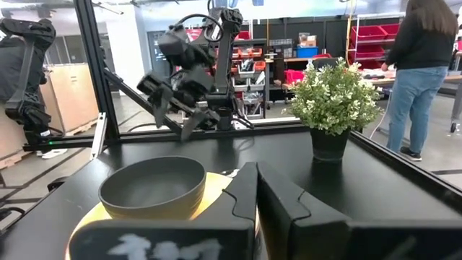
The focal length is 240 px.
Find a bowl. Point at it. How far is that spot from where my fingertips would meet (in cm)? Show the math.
Where the fingertips would meet: at (254, 171), depth ≈ 10.9 cm
Bowl: at (153, 191), depth ≈ 37.5 cm
Ahead = object depth − fingertip depth = 37.5 − 10.9 = 26.6 cm
Right of the fingertips ≈ -13.7 cm
Down from the fingertips ≈ 7.7 cm
Straight-line distance = √(ahead² + right² + down²) = √(26.6² + (-13.7)² + 7.7²) = 30.9 cm
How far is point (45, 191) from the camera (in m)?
2.155
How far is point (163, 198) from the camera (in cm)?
37.1
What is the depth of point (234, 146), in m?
0.640
